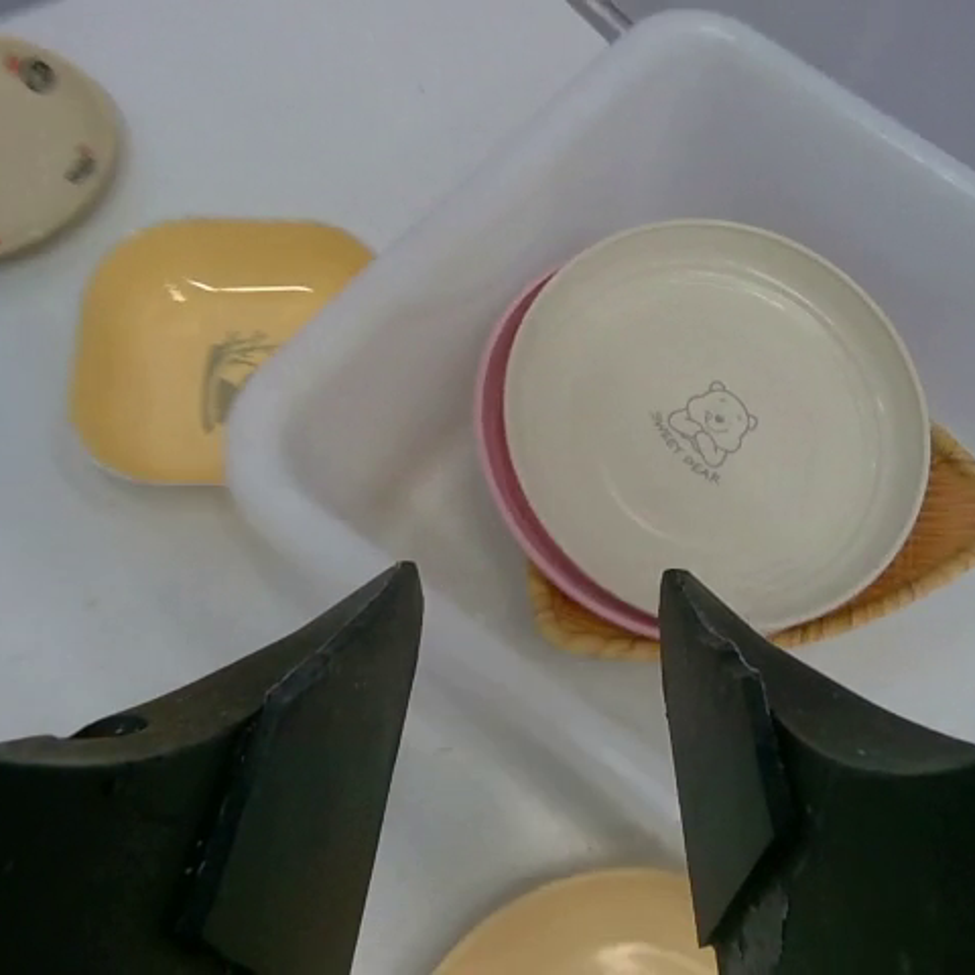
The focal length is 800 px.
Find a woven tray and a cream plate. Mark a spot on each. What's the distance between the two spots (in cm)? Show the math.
Woven tray: at (971, 508), depth ≈ 36.2 cm
Cream plate: at (718, 423), depth ≈ 36.3 cm
Offset in the image plane ≈ 12.3 cm
Depth offset = 36.3 - 36.2 = 0.1 cm
Straight-line distance = √(offset in the image plane² + depth offset²) = √(12.3² + 0.1²) = 12.3 cm
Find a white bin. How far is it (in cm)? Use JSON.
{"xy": [388, 346], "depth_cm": 29.8}
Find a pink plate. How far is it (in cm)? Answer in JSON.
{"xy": [506, 478], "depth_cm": 32.4}
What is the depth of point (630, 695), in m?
0.37
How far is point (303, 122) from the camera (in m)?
0.46
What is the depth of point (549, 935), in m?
0.32
